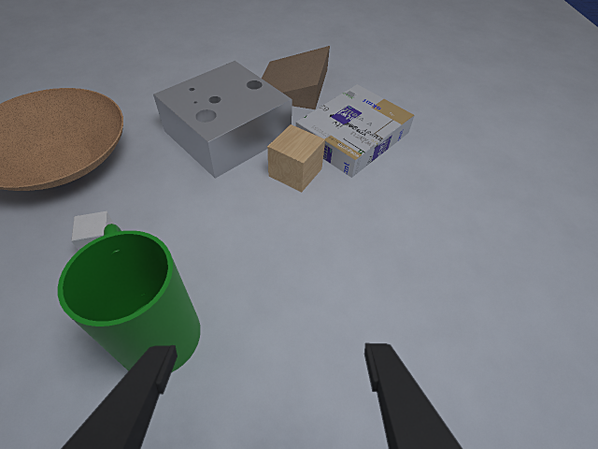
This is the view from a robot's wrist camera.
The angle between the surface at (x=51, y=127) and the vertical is 56 degrees.
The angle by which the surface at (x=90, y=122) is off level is 36 degrees.
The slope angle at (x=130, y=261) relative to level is 90 degrees.
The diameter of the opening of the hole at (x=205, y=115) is 2.3 cm.
